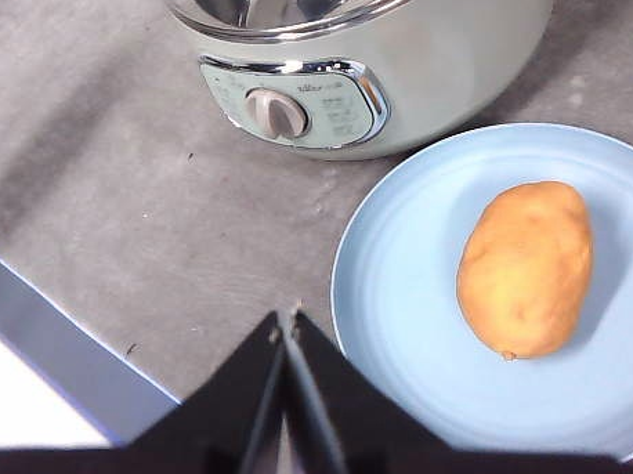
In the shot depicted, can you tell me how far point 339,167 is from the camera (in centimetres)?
44.0

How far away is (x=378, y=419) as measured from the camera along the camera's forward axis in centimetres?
8.9

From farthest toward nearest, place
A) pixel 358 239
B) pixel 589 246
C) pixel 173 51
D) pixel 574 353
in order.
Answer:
pixel 173 51, pixel 358 239, pixel 574 353, pixel 589 246

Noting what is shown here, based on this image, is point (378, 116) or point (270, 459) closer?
point (270, 459)

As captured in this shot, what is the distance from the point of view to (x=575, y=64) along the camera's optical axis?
16.35 inches

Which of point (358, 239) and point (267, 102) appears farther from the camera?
point (358, 239)

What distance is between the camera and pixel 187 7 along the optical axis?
369mm

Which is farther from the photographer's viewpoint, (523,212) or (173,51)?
(173,51)

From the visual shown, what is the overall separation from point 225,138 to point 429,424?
266mm

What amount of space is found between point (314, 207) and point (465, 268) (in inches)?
5.39

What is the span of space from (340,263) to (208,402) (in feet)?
0.958

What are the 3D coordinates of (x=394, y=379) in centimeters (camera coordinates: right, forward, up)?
(4.3, 35.5, -7.9)

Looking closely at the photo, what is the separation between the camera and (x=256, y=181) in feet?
1.503

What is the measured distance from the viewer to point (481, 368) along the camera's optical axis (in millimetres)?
345

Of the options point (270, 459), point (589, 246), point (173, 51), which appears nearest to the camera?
point (270, 459)

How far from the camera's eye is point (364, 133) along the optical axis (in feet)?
1.210

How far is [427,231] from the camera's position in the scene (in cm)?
39.0

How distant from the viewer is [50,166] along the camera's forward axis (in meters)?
0.541

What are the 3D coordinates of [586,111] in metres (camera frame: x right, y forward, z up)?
(0.169, 0.398, 0.079)

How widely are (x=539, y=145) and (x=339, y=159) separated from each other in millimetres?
125

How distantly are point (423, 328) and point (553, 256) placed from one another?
0.296 ft

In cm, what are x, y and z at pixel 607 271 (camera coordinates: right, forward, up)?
(15.6, 34.6, -1.8)

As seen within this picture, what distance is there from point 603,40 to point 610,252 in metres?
0.155
